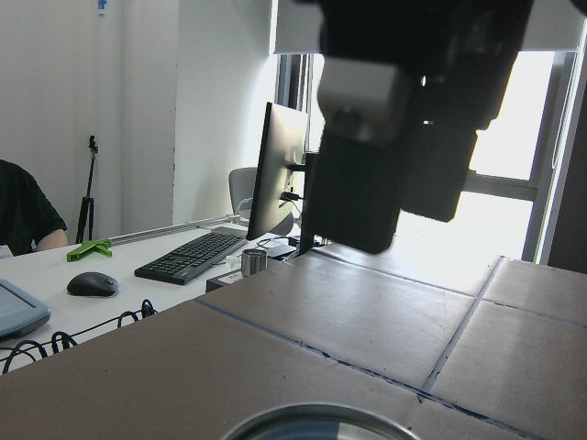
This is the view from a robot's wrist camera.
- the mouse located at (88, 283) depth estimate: 946 mm.
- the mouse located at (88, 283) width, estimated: 53 mm.
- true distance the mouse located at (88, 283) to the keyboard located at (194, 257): 319 mm.
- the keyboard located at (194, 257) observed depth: 1210 mm.
